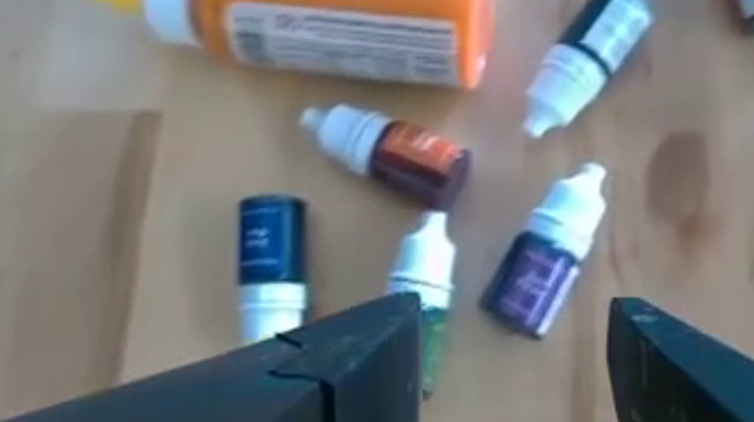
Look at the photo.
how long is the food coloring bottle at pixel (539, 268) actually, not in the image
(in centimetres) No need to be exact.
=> Approximately 5 cm.
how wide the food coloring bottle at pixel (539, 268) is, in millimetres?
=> Something like 16 mm.
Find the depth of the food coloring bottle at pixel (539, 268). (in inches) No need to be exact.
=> I'd estimate 7 in.
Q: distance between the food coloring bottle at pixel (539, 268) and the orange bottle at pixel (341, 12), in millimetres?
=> 84 mm
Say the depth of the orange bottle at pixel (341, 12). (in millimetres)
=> Roughly 194 mm.
